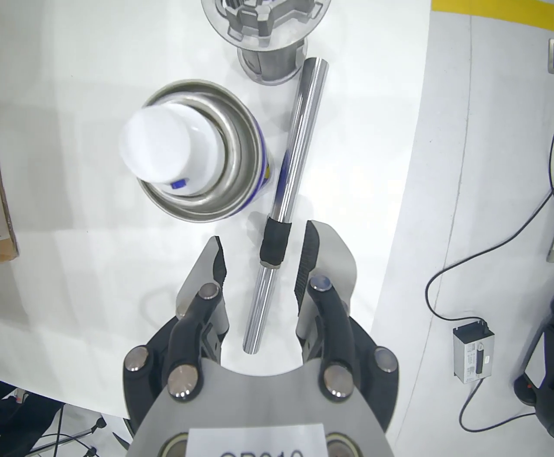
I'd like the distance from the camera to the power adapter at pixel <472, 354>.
72.7 centimeters
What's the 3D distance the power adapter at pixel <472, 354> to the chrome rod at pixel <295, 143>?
108.3 centimeters
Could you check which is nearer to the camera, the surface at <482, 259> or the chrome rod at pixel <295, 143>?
the chrome rod at pixel <295, 143>
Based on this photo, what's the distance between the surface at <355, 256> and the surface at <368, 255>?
1.1 centimeters
